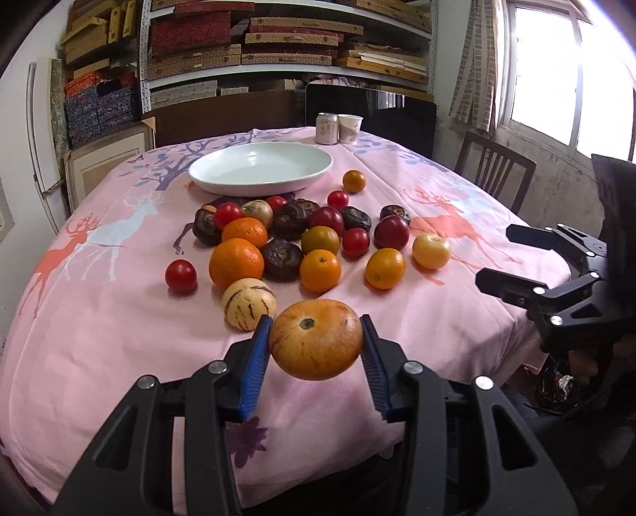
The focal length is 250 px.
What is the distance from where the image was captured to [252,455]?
0.10 m

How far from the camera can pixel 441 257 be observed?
226 millimetres

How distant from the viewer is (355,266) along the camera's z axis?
235mm

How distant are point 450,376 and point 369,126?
1504mm

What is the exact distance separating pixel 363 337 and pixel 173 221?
0.30 metres

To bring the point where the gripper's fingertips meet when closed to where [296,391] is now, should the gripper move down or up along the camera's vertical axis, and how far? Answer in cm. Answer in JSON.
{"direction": "down", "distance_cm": 4.0}

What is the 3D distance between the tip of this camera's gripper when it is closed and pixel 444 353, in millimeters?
101

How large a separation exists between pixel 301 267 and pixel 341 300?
4.2 cm

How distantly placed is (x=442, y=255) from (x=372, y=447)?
0.19 metres

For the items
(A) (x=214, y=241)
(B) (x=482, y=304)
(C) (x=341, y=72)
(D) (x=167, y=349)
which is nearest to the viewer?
(D) (x=167, y=349)

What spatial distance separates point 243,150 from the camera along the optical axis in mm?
477

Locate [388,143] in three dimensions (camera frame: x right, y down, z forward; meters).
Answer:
(0.224, -0.358, 0.657)

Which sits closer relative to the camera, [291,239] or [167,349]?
[167,349]

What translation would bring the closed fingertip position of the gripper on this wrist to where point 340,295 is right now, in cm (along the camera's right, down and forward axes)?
(2.2, -0.7, 6.8)

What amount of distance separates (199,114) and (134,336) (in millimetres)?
1335

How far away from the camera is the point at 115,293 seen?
7.23 inches

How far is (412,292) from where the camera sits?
208 millimetres

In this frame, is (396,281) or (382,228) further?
(382,228)

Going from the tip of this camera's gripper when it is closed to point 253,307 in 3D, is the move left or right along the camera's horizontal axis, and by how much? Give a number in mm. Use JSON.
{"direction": "left", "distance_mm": 42}

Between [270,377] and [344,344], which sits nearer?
[344,344]

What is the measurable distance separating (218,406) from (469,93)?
1810 millimetres

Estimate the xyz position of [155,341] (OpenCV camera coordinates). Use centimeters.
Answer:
(-12.4, 6.3, 15.4)

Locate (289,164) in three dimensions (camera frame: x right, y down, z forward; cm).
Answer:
(-5.0, -19.2, 45.8)

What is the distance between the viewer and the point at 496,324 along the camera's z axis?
16.7cm

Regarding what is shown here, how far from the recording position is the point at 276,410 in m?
0.12

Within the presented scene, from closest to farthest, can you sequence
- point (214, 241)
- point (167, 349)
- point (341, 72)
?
point (167, 349) < point (214, 241) < point (341, 72)

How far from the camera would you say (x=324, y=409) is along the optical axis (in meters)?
0.12
